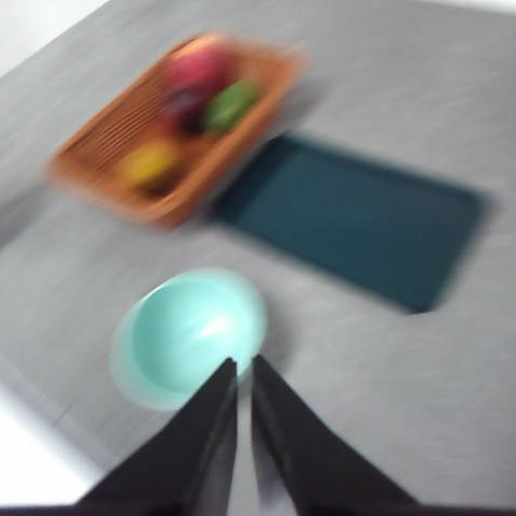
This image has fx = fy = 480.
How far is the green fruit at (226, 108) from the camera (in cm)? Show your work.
True span ≈ 7.9 cm
Edges: (206, 128), (252, 83)
Span in pixels = √((252 - 206)² + (128 - 83)²) = 64 px
Depth = focal length × true span / span in pixels = 480 × 7.9 / 64 = 59.2 cm
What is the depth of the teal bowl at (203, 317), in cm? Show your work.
True span ≈ 16.1 cm
Edges: (111, 374), (261, 299)
Span in pixels = √((261 - 111)² + (374 - 299)²) = 168 px
Depth = focal length × true span / span in pixels = 480 × 16.1 / 168 = 46.0 cm
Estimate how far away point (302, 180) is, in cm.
56.4
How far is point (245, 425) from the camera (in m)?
0.41
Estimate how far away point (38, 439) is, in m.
0.44
